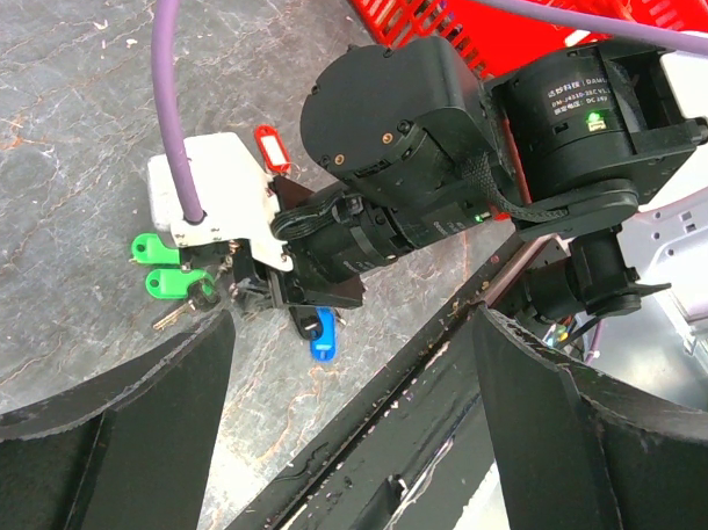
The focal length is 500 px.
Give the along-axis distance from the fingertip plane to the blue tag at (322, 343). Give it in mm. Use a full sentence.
In the pointing direction, the distance still to close between the jaws and the blue tag at (322, 343) is 119 mm.
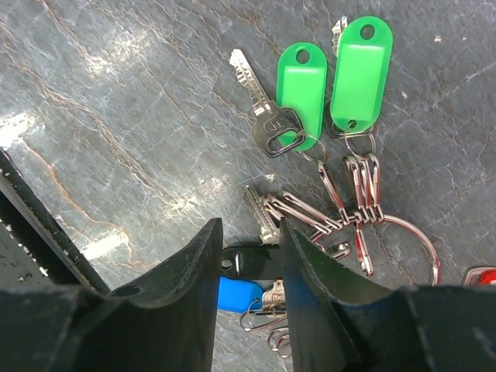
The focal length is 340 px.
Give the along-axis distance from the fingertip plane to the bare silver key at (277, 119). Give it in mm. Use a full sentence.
In the pointing direction, the distance still to close between the jaws and the bare silver key at (277, 119) is 43 mm.
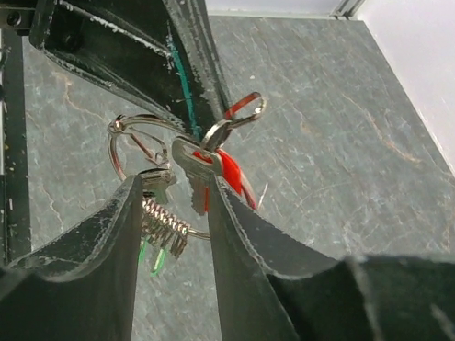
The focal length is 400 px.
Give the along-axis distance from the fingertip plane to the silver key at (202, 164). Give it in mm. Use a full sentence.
In the pointing direction, the distance still to close between the jaws and the silver key at (202, 164) is 11 mm.
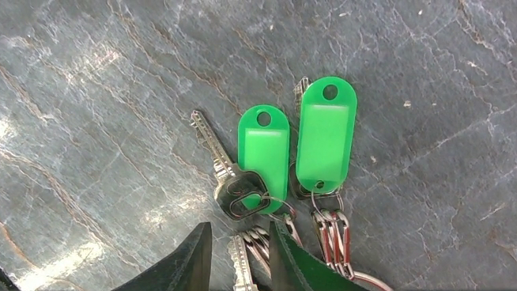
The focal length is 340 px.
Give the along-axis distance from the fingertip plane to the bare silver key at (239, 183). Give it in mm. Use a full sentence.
In the pointing direction, the distance still to close between the jaws and the bare silver key at (239, 183) is 17 mm.
